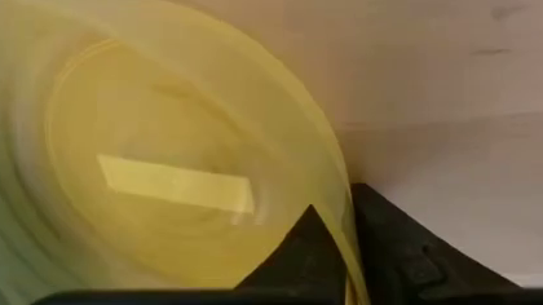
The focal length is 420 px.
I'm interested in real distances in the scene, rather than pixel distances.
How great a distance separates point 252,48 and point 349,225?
4.6 centimetres

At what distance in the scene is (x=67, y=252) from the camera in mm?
147

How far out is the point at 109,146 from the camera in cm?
12.5

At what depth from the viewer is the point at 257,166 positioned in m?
0.113

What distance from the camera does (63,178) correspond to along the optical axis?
0.445 ft

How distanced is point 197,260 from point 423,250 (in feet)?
0.278

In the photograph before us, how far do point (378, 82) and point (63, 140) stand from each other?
9.3cm

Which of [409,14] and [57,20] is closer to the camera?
[409,14]

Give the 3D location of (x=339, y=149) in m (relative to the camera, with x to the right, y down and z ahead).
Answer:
(0.017, -0.001, 0.103)

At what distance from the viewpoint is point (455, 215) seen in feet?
0.337

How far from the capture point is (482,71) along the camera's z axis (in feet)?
0.276

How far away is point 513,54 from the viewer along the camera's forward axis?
3.17 inches

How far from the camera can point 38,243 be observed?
14.7cm

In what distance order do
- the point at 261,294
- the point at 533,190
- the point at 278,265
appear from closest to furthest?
the point at 261,294
the point at 278,265
the point at 533,190

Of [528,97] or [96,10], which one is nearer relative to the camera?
[528,97]

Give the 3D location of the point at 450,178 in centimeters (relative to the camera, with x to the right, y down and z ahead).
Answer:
(4.3, 0.6, 9.8)

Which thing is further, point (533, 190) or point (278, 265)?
point (533, 190)

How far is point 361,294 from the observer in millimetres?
84

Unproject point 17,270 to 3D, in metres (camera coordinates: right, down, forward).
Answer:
(-0.086, 0.040, 0.151)

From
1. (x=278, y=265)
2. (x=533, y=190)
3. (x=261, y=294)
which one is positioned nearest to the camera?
(x=261, y=294)

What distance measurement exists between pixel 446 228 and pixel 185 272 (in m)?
0.081

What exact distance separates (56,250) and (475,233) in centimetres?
13.1
